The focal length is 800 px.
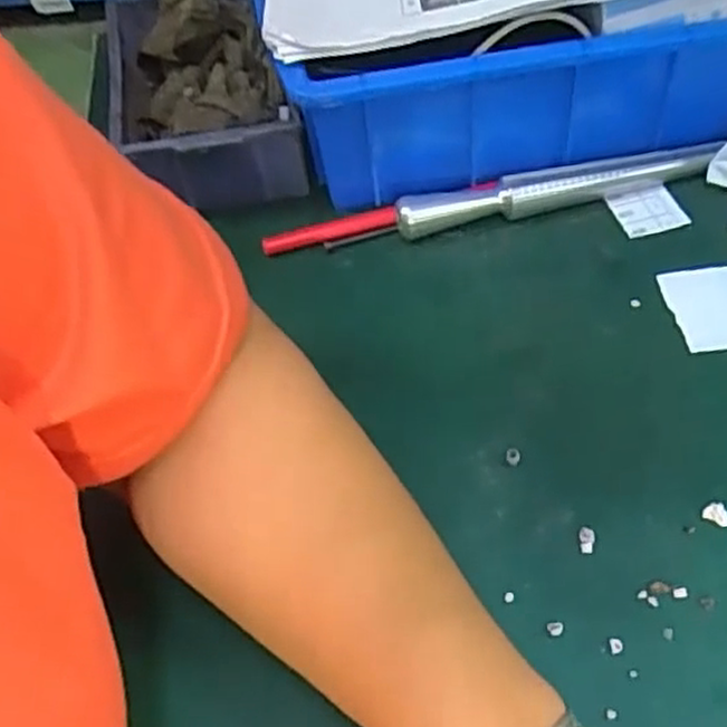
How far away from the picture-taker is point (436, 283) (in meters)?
0.43

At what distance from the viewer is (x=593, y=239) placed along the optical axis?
0.43 m

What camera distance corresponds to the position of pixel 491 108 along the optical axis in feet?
1.44

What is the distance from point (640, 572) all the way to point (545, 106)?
0.851ft

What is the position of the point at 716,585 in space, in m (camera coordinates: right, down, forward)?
(0.147, 0.092, 0.310)

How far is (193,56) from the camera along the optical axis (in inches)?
19.53

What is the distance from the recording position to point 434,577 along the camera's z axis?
0.836 ft

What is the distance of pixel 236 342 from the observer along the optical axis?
27.8 cm

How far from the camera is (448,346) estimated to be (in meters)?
0.40

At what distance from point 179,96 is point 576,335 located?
0.849ft

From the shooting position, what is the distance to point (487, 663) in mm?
235

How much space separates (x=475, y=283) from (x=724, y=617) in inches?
8.23

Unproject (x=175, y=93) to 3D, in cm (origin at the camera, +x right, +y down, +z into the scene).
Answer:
(-9.9, -14.9, 48.2)

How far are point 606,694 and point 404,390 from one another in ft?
0.54

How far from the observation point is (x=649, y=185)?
1.476 ft

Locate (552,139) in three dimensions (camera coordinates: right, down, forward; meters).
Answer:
(0.116, -0.133, 0.478)

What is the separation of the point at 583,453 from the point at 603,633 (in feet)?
0.28
